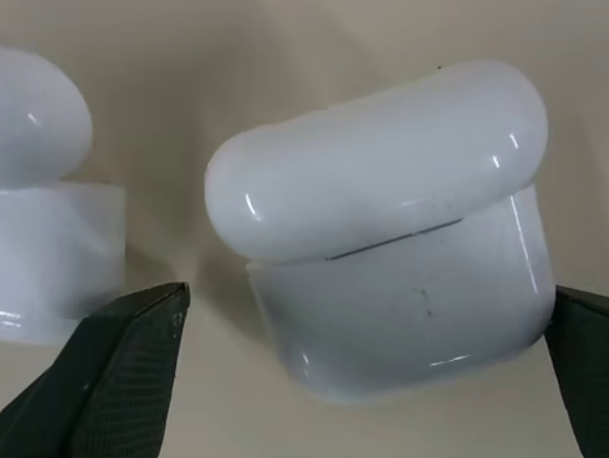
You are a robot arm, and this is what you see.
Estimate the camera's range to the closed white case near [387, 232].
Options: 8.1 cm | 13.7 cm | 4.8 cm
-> 8.1 cm
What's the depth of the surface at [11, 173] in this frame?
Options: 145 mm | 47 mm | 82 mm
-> 82 mm
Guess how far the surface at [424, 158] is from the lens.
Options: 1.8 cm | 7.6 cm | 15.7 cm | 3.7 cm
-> 7.6 cm
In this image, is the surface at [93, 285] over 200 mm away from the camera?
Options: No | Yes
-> No
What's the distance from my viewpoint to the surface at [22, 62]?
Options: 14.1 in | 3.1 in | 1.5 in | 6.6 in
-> 3.1 in
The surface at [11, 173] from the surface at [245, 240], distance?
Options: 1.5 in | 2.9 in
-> 1.5 in
